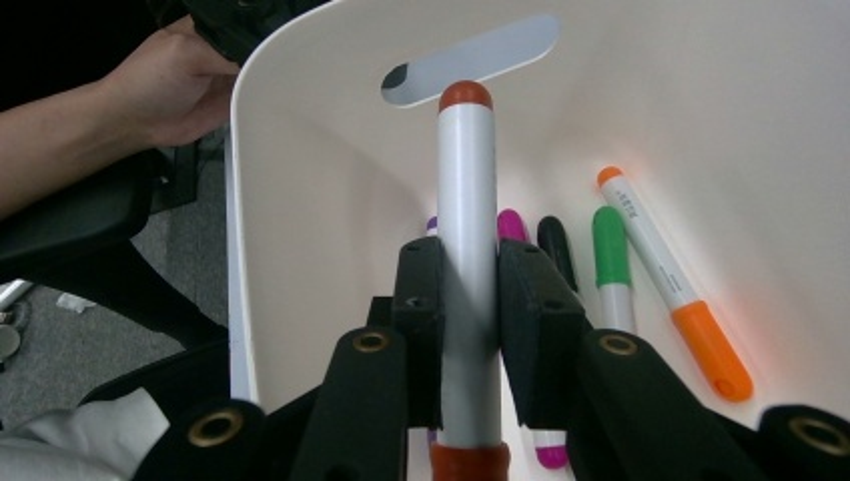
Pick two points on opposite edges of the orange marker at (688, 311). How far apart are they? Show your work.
Real span: about 13.1 cm
Endpoints: (601, 170), (743, 401)
Span in the image = sqrt((743 - 601)^2 + (401 - 170)^2) = 271 px
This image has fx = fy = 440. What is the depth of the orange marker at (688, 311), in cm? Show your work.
Distance from the camera = focal length * real span / span in the image = 440 * 13.1 / 271 = 21.3 cm
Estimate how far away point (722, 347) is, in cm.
19.7
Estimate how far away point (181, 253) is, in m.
1.15
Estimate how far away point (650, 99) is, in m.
0.21
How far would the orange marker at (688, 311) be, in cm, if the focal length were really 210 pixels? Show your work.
Distance from the camera = focal length * real span / span in the image = 210 * 13.1 / 271 = 10.2 cm
